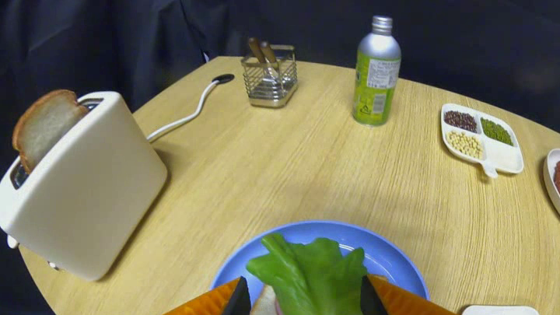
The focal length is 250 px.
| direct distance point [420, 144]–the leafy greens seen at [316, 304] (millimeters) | 319 |
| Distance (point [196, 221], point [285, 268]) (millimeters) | 154 |
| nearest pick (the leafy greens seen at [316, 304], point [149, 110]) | leafy greens seen at [316, 304] |
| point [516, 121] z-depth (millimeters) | 381 |
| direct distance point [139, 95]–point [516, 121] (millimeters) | 1185 |
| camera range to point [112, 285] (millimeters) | 229 |
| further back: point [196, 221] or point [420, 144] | point [420, 144] |
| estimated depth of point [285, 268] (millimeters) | 192 |
